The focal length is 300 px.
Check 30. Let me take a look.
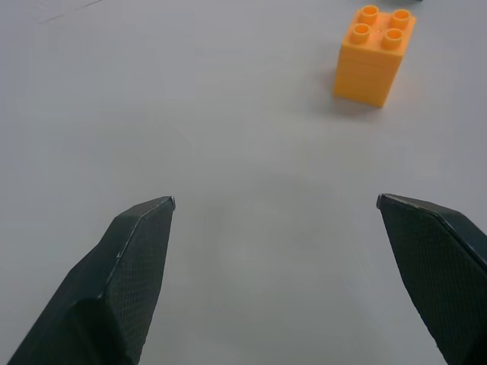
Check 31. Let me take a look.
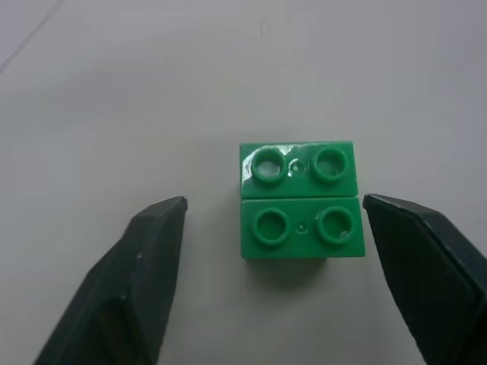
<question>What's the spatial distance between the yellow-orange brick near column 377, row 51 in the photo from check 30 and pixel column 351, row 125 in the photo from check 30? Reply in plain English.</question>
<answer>The segment joining the yellow-orange brick near column 377, row 51 in the photo from check 30 and pixel column 351, row 125 in the photo from check 30 has a length of 3.7 cm.</answer>
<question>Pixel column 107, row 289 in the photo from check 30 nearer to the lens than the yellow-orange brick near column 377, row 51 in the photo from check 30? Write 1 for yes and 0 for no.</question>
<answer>1</answer>
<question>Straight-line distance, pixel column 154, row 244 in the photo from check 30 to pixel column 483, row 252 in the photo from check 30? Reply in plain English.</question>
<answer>Measured in 3D, the distance from pixel column 154, row 244 in the photo from check 30 to pixel column 483, row 252 in the photo from check 30 is 7.6 cm.</answer>
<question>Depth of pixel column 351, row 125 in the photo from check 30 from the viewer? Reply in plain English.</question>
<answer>Relative to the camera, pixel column 351, row 125 in the photo from check 30 sits at a depth of 16.2 cm.</answer>
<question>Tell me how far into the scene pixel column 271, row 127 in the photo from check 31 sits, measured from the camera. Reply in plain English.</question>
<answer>Along the camera's viewing axis, pixel column 271, row 127 in the photo from check 31 is 11.9 cm out.</answer>
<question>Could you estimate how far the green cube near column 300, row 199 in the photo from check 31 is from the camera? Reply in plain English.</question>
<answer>By my estimate, the green cube near column 300, row 199 in the photo from check 31 is 8.5 cm from the camera.</answer>
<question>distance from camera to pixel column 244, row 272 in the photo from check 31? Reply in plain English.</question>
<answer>The range from the camera to pixel column 244, row 272 in the photo from check 31 is 9.5 cm.</answer>
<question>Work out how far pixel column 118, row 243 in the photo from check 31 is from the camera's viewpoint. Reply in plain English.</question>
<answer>Seen from the camera, pixel column 118, row 243 in the photo from check 31 lies at a depth of 6.7 cm.</answer>
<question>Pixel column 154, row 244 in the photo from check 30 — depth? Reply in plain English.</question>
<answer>Looking through the camera, pixel column 154, row 244 in the photo from check 30 is about 8.1 cm away.</answer>
